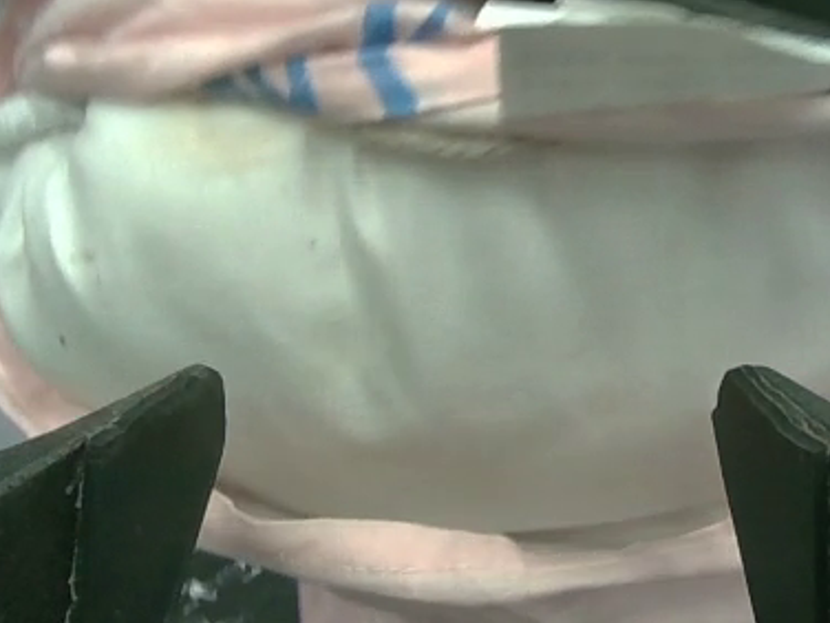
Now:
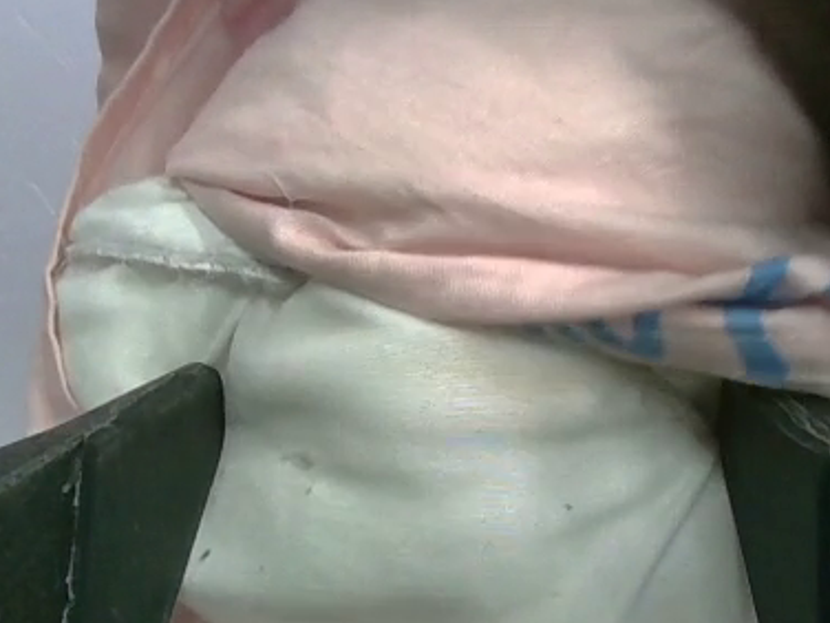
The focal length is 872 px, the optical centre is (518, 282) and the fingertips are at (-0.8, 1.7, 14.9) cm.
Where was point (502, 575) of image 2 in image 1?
[275, 308]
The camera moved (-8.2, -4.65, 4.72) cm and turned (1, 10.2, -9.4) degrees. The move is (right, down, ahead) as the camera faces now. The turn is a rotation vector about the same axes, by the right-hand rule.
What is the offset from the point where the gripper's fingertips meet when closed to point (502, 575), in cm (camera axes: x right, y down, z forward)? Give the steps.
Same point in image 1: (275, 308)
Lens distortion: small
With the camera's turn undone = (275, 308) rotated by (-1, -10.2, 9.4) degrees = (95, 269)
Disparity in x = 95 − 502 = -407 px
Pixels from centre = 95 − 518 = -423 px
Depth = (focal length × move right − pixels from centre × move ahead) / disparity = (872 × (-8.2) − (-423) × 4.72) / (-407) = (-7150.4 − (-1996.56)) / (-407) = -5153.84 / (-407) = 12.7 cm
Right of the camera = (x − centre x) × depth / focal length = (502 − 518) × 12.7 / 872 = -0.2 cm
Down from the camera = (y − centre y) × depth / focal length = (575 − 282) × 12.7 / 872 = 4.3 cm
From the fingertips = (right, down, depth) − fingertips = (-0.2, 4.3, 12.7) − (-0.8, 1.7, 14.9) = (0.6, 2.6, -2.2) cm
Would the fingertips close on that exact spot? maybe
